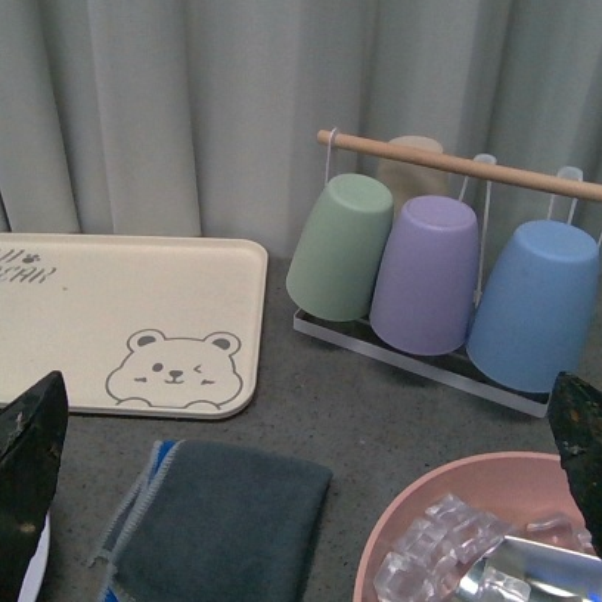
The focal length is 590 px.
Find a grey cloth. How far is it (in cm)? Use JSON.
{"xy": [216, 520], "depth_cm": 37.2}
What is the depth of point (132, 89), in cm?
58.0
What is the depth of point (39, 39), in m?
0.59
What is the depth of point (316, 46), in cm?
55.5
